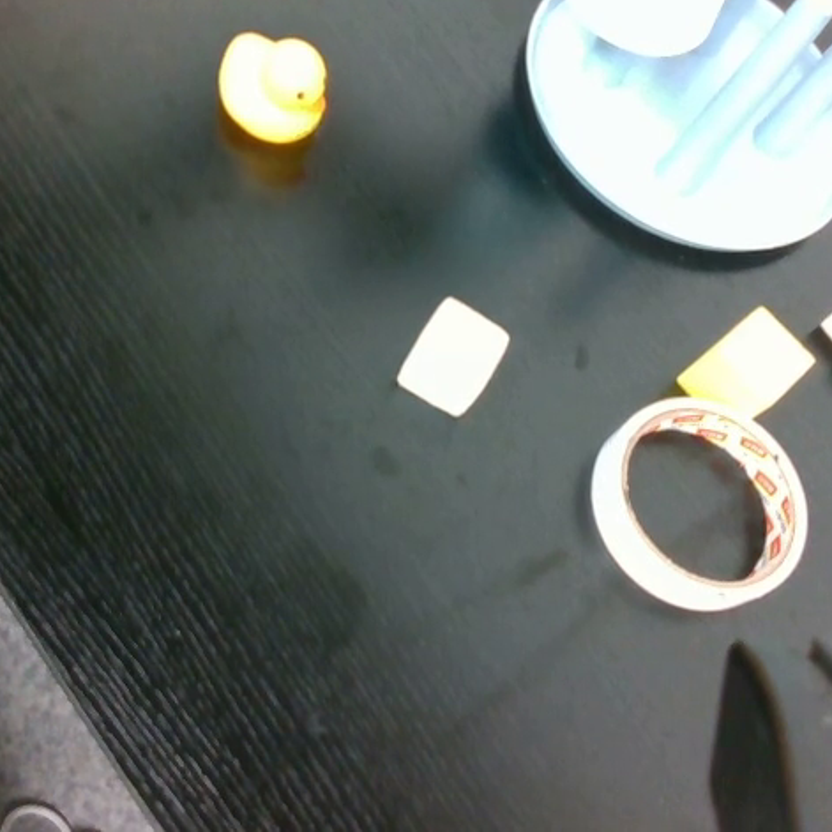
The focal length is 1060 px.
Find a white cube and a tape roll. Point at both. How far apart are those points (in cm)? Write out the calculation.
White cube: at (451, 364), depth ≈ 46.0 cm
Tape roll: at (702, 417), depth ≈ 48.9 cm
Gap across the image ≈ 11.9 cm
Depth gap = 48.9 - 46.0 = 2.9 cm
Distance = √(gap across the image² + depth gap²) = √(11.9² + 2.9²) = 12.2 cm
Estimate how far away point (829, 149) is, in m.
0.597
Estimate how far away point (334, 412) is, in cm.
45.9
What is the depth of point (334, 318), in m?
0.477
